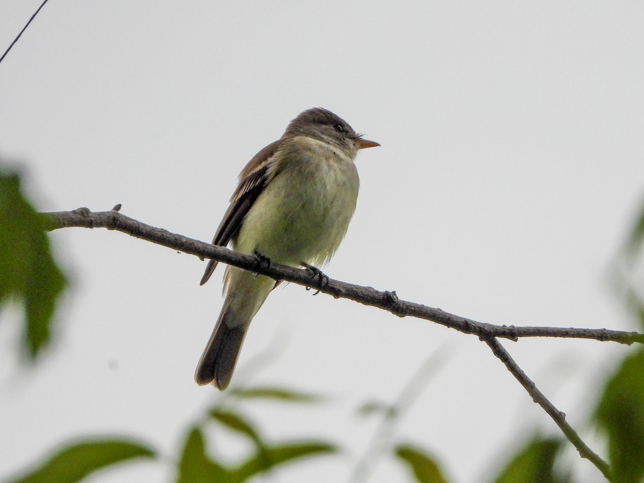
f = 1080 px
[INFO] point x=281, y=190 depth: 0.445 meters
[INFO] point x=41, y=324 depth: 0.199 meters
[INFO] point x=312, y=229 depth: 0.442 meters
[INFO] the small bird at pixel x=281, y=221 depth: 0.437 meters
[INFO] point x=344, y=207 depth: 0.455 meters
